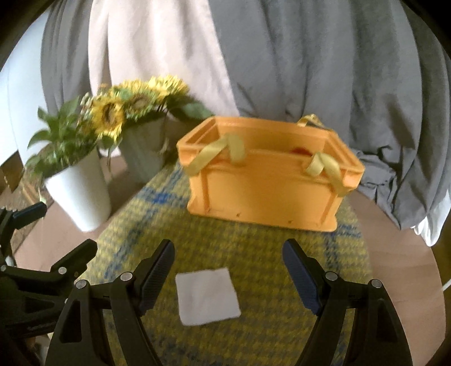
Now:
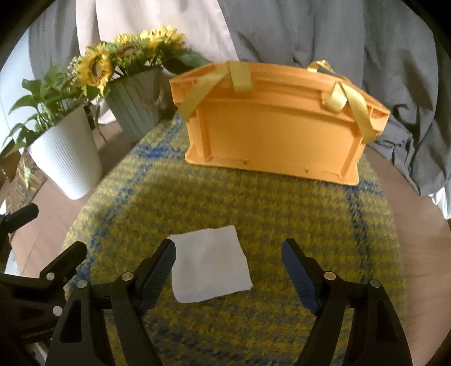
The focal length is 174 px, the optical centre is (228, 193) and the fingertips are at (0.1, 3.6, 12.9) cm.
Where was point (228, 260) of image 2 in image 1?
[222, 295]
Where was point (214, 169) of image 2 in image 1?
[211, 220]
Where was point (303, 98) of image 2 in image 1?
[287, 166]
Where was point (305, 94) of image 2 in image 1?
[289, 163]
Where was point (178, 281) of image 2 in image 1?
[183, 309]
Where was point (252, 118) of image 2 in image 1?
[245, 181]
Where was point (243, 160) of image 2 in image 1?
[236, 213]
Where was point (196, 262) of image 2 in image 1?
[197, 295]
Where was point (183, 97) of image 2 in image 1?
[189, 161]
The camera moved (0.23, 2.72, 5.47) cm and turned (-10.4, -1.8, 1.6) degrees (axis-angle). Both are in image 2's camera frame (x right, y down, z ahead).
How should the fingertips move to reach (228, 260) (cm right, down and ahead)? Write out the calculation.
Match in image 1: (222, 295)
Lens distortion: too large to triangulate
Depth by eye ≈ 16.3 cm
Right of the camera ≈ 0.0 cm
Down from the camera ≈ 6.7 cm
Offset = (right, down, depth) - fingertips = (0.0, 6.7, 16.3) - (0.1, 3.6, 12.9) = (-0.1, 3.1, 3.4) cm
If I closed now, would that point be between the fingertips? no
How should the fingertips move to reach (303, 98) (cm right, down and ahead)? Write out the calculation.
Match in image 1: (287, 166)
Lens distortion: too large to triangulate
Depth by eye ≈ 16.0 cm
Right of the camera ≈ 8.4 cm
Down from the camera ≈ -10.6 cm
Offset = (right, down, depth) - fingertips = (8.4, -10.6, 16.0) - (0.1, 3.6, 12.9) = (8.3, -14.2, 3.1) cm
If I closed now, would that point be between the fingertips? no
